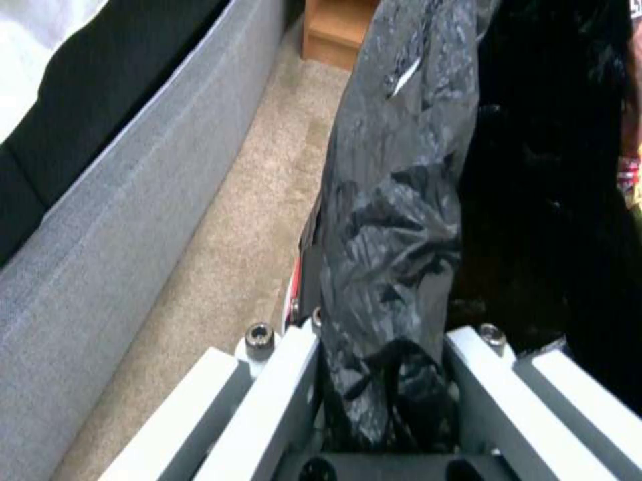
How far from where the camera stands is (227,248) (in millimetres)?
548

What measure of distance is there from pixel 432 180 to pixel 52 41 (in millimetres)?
262

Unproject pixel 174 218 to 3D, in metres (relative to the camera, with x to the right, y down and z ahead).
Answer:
(-0.212, -0.023, 0.478)

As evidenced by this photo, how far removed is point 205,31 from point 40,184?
312mm

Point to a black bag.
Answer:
[394, 201]

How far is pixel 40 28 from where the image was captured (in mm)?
201

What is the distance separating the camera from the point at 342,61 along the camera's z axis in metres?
0.871

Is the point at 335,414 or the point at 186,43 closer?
the point at 335,414

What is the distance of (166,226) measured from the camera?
1.505 feet

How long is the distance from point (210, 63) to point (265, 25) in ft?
0.784

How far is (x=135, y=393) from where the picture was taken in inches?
16.49

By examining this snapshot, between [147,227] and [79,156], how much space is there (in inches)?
3.87

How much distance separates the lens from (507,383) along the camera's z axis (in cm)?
7.4

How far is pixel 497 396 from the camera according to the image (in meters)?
0.071

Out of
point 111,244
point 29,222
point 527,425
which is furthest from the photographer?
point 111,244

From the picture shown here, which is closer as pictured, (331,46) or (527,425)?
(527,425)

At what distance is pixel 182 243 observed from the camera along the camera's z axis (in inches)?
20.30

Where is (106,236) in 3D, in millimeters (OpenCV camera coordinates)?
(-230, -3, 351)
